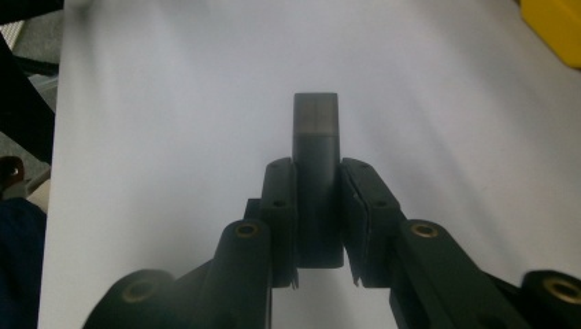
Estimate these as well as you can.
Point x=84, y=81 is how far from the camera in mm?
228
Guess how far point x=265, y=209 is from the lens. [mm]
72
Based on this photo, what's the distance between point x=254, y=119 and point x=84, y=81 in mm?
142
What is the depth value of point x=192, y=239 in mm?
168
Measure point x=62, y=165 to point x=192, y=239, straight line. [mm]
110
